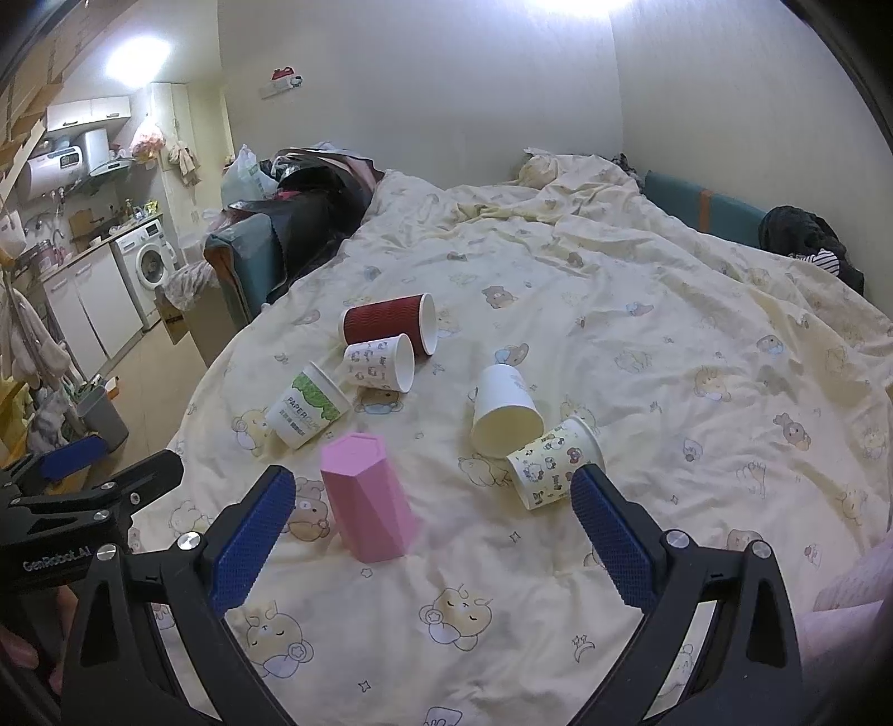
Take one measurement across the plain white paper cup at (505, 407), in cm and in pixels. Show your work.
Actual span: about 5.9 cm
Edges: (472, 423), (529, 396)
Span in the image = sqrt((529 - 472)^2 + (423 - 396)^2) = 63 px
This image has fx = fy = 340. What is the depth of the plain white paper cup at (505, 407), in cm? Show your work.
Distance from the camera = focal length * actual span / span in the image = 340 * 5.9 / 63 = 31.8 cm
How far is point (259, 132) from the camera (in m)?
1.292
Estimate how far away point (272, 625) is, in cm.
18.6
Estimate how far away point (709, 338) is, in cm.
42.3
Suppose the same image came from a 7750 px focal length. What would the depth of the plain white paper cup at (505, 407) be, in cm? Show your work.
Distance from the camera = focal length * actual span / span in the image = 7750 * 5.9 / 63 = 725.8 cm
